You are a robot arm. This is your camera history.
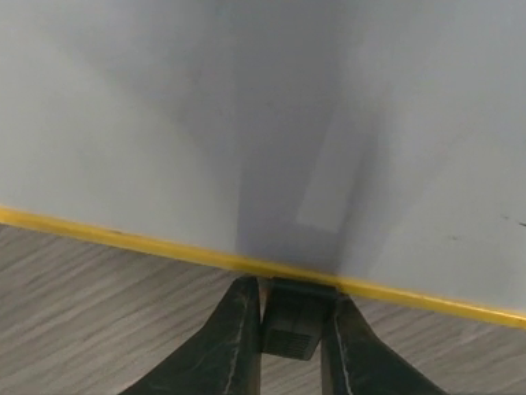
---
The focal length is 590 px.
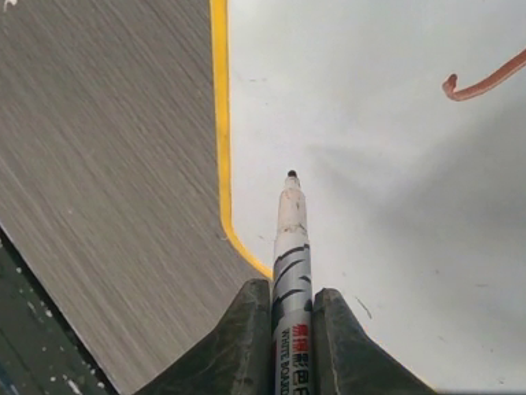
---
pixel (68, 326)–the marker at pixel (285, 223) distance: 25 centimetres.
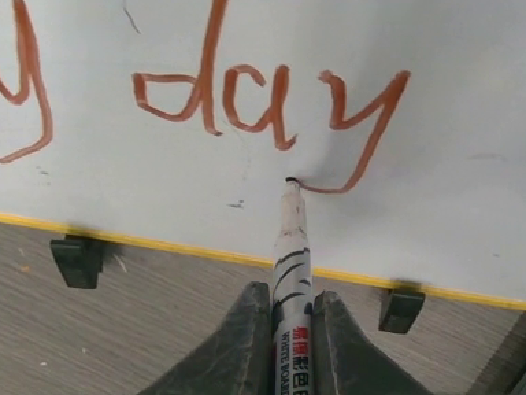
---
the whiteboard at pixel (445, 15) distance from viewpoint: 12 centimetres.
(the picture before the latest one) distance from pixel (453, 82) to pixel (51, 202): 27 centimetres.
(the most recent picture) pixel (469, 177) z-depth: 16 centimetres.
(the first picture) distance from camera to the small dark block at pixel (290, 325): 14 centimetres.
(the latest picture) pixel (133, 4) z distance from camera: 14 centimetres.
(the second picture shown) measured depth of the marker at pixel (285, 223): 16 centimetres.
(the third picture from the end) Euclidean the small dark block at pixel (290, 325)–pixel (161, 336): 4 centimetres.
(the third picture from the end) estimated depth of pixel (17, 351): 16 centimetres.
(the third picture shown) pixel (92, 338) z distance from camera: 30 centimetres.
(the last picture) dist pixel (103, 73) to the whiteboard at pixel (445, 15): 9 centimetres.
